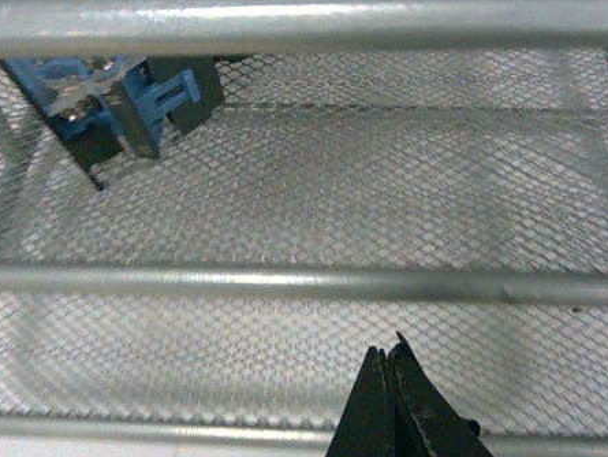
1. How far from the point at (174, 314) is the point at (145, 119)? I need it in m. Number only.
0.10
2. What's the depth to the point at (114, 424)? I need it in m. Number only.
0.15
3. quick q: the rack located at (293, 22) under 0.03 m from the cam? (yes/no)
no
